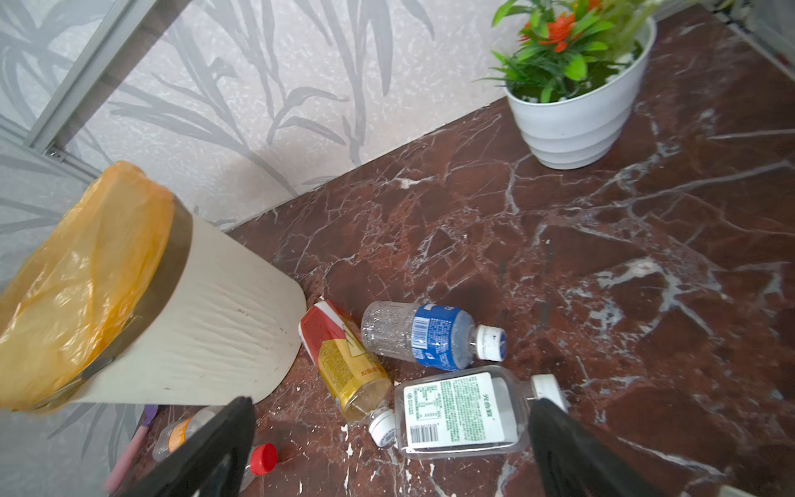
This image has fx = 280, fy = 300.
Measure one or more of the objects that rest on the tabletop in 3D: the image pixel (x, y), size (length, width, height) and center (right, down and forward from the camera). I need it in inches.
plastic bottle with blue label: [443, 337], [6.2, 2.2, 2.5], [1.6, 3.8, 12.6] in

